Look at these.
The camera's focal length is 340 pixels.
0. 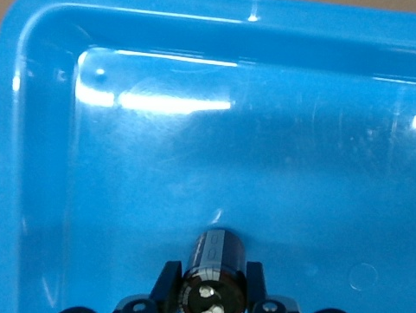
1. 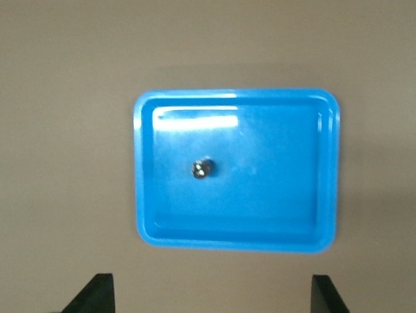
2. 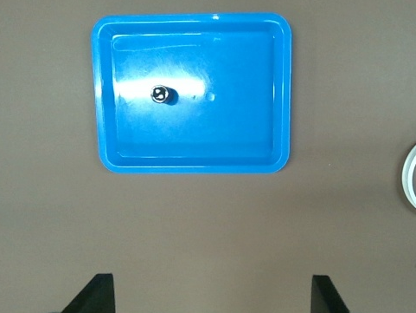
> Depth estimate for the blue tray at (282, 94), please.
roughly 56.2 centimeters
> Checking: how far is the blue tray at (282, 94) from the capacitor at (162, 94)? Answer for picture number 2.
roughly 19.9 centimeters
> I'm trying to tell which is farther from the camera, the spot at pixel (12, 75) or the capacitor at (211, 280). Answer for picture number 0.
the spot at pixel (12, 75)
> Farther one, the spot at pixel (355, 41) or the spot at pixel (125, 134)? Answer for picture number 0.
the spot at pixel (125, 134)
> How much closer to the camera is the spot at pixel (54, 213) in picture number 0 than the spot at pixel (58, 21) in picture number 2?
41.9 centimeters
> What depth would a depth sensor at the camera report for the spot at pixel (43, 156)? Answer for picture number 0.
roughly 17.8 centimeters
